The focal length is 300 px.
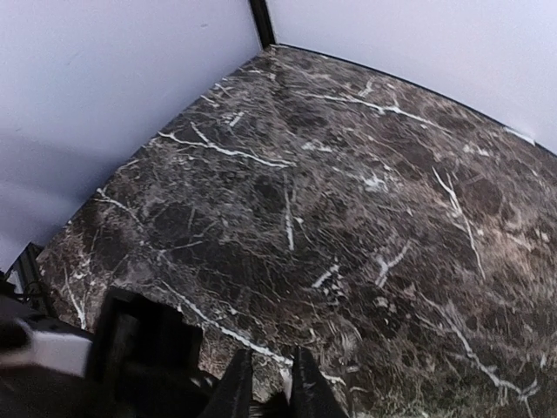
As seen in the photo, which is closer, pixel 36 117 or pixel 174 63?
pixel 36 117

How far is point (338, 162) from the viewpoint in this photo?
41.3 centimetres

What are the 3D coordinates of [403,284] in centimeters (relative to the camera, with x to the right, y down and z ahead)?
(14.9, 8.3, 30.6)

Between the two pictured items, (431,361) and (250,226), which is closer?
(431,361)

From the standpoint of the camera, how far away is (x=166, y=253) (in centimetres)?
39.1

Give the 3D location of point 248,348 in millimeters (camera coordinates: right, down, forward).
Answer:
(-24, 153, 305)

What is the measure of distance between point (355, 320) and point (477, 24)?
18.33 inches

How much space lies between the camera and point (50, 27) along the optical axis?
1.070ft

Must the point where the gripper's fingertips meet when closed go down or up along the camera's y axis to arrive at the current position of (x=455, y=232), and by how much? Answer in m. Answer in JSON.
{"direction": "up", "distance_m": 0.025}

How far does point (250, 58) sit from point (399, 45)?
375mm

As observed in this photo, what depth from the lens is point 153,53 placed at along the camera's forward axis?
0.500 metres

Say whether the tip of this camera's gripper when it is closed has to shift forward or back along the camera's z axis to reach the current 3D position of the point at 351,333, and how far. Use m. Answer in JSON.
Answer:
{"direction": "forward", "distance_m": 0.198}

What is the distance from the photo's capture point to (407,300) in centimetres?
29.6

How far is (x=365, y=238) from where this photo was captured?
34.6 centimetres

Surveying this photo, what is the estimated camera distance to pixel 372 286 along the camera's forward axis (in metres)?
0.313

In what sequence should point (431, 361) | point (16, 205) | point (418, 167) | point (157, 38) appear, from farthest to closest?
point (157, 38) > point (16, 205) > point (418, 167) > point (431, 361)

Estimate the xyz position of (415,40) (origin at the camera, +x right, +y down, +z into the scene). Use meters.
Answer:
(0.257, -0.300, 0.427)

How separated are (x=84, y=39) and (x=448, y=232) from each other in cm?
62.7

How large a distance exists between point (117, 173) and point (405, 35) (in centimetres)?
58.6

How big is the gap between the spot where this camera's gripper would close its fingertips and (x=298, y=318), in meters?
0.231

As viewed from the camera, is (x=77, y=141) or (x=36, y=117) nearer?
(x=36, y=117)

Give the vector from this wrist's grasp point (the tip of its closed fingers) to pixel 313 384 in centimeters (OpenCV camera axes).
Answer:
(1.2, -0.4, -2.2)

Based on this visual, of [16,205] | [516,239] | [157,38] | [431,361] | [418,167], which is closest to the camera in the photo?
[431,361]

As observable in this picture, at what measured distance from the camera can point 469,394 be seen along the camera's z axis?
0.729 feet

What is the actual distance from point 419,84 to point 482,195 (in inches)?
10.83

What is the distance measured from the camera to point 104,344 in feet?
0.310

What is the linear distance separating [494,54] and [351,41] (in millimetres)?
290
